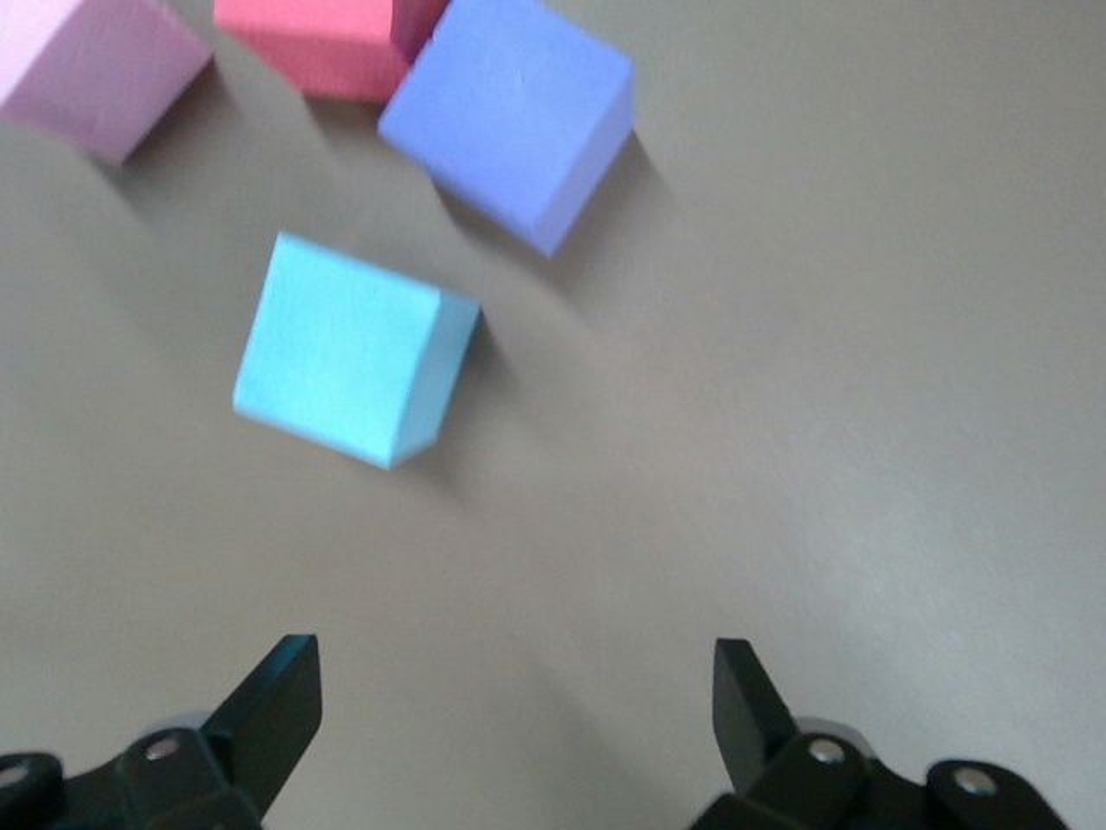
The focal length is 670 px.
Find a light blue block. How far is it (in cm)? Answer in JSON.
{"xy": [355, 350], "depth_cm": 22.0}
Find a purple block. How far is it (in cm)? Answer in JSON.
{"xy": [94, 70], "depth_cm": 24.0}
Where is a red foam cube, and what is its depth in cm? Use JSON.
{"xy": [351, 51], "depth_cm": 22.6}
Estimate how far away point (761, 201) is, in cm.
26.1
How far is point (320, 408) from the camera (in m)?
0.224
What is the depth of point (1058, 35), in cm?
24.4
